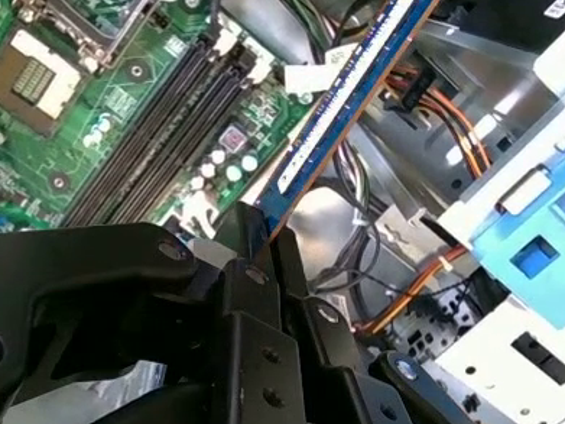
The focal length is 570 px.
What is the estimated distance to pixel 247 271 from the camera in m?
0.12

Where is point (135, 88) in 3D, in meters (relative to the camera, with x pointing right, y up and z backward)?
(-0.075, 0.062, -0.291)

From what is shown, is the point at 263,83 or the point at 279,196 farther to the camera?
the point at 263,83

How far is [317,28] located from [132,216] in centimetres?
13.7

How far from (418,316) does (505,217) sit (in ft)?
0.69

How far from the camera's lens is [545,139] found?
16.4 cm

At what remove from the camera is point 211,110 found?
295 mm

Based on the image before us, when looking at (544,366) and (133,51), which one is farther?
(133,51)

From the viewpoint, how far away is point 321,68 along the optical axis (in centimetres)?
26.9

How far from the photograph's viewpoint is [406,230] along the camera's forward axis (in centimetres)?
28.9

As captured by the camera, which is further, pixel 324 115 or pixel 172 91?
pixel 172 91

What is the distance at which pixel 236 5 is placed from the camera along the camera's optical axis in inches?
11.32

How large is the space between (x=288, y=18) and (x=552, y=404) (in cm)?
20.7

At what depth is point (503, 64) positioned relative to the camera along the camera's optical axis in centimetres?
18.0

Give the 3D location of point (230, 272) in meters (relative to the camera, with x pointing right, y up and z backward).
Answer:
(-0.011, -0.013, -0.118)

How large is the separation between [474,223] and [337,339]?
0.252 feet

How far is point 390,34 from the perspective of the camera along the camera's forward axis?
0.15m
